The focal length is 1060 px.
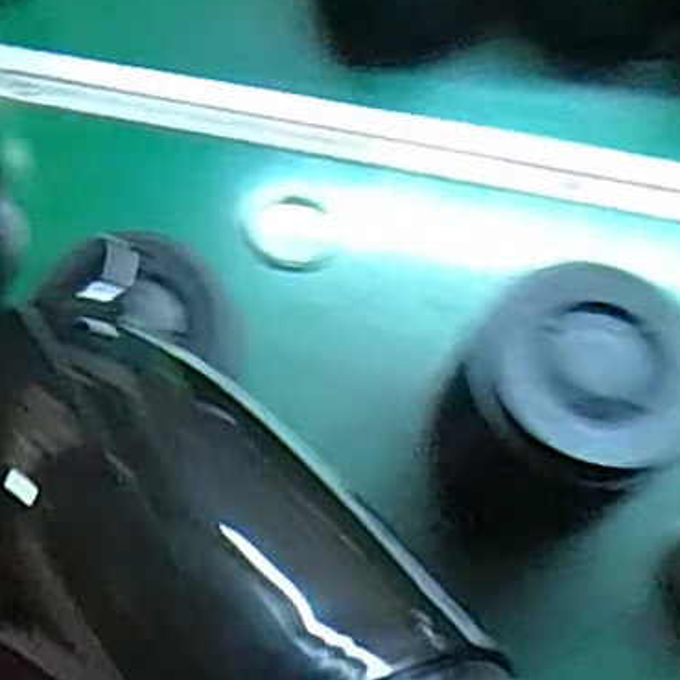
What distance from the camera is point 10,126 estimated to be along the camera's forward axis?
690 mm

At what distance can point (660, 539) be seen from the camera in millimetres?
641

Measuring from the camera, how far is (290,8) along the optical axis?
772mm

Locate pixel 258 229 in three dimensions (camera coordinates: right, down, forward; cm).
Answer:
(-5.5, -7.5, 71.3)

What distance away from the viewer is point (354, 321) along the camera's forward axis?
2.246 ft

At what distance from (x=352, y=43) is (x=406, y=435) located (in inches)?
11.79

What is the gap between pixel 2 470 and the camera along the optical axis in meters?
0.383

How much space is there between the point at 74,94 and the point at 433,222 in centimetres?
26.0

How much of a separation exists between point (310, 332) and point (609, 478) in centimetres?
21.9

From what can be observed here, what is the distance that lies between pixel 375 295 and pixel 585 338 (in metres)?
0.158

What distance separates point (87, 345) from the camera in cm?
34.5

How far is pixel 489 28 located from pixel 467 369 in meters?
0.310

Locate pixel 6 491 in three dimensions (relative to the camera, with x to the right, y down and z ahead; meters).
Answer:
(-0.123, 0.056, 0.383)

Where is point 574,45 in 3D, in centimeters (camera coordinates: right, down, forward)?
(16.3, -20.9, 77.0)

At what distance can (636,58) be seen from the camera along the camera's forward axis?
2.509ft

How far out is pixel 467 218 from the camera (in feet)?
2.348

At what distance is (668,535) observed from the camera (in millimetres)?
640

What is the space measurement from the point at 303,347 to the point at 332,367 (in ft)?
0.075
